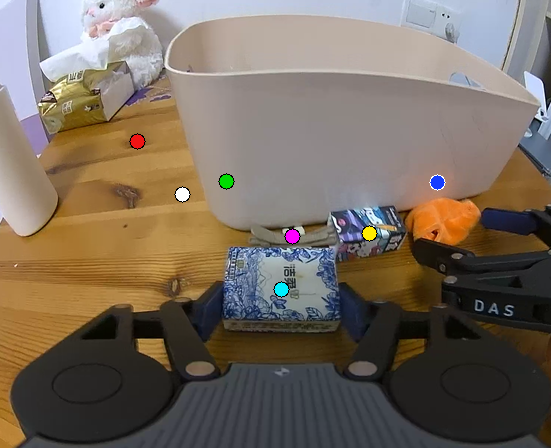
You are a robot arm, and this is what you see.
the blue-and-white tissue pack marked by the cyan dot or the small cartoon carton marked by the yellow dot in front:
The blue-and-white tissue pack.
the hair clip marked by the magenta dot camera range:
7 inches.
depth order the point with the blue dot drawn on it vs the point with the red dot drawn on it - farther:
The point with the red dot drawn on it.
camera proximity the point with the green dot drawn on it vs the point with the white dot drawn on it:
The point with the green dot drawn on it.
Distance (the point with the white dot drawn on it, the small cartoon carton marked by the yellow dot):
6 inches.
